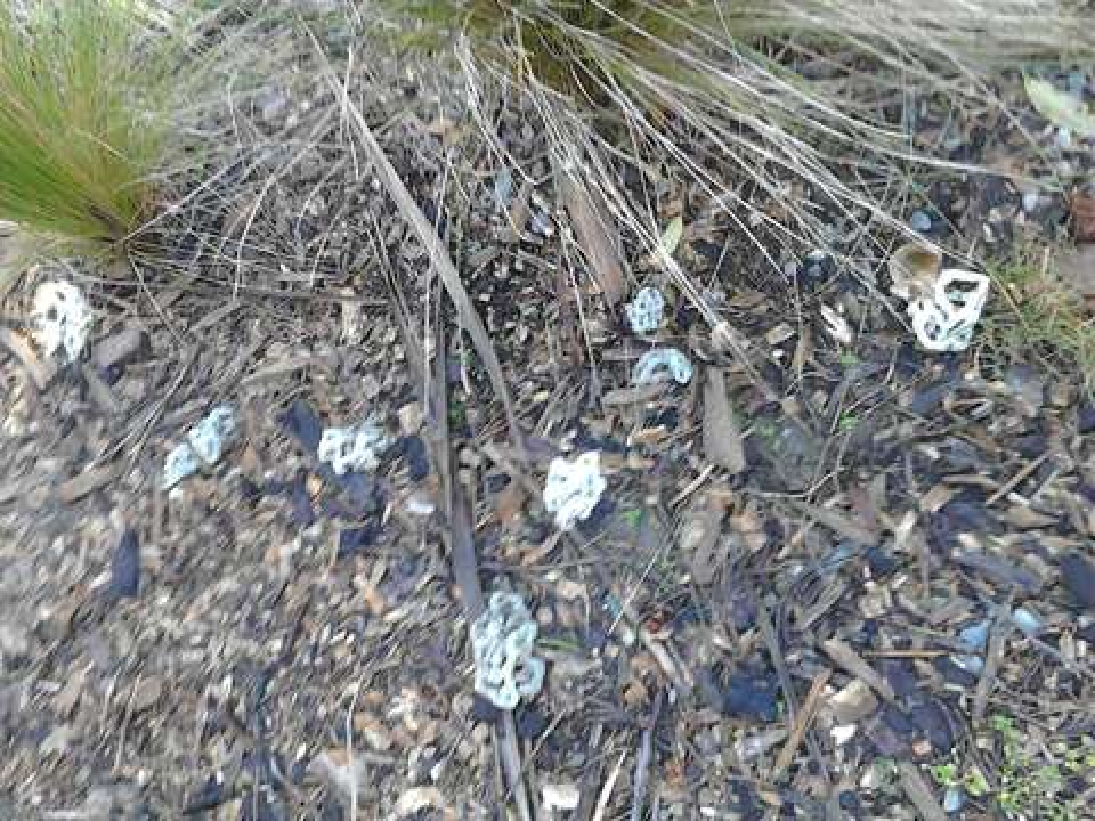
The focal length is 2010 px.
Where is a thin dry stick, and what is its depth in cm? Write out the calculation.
Location: (434, 258)
Edges: (334, 80), (521, 454)
Size in the image = √((521 - 334)² + (454 - 80)²) = 418 px
Physical size ≈ 34.7 cm
Distance = focal length · physical size / size in the image = 2010 · 34.7 / 418 = 166.9 cm
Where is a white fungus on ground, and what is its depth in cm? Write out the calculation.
Location: (505, 651)
Edges: (503, 591), (509, 708)
Size in the image = √((509 - 503)² + (708 - 591)²) = 117 px
Physical size ≈ 9.0 cm
Distance = focal length · physical size / size in the image = 2010 · 9.0 / 117 = 154.6 cm
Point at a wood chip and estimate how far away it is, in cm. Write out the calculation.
Location: (594, 238)
Edges: (564, 172), (619, 302)
Size in the image = √((619 - 564)² + (302 - 172)²) = 141 px
Physical size ≈ 11.6 cm
Distance = focal length · physical size / size in the image = 2010 · 11.6 / 141 = 165.4 cm
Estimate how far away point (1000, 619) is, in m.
1.491
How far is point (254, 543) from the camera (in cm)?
163.6
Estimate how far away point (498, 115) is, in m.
1.688
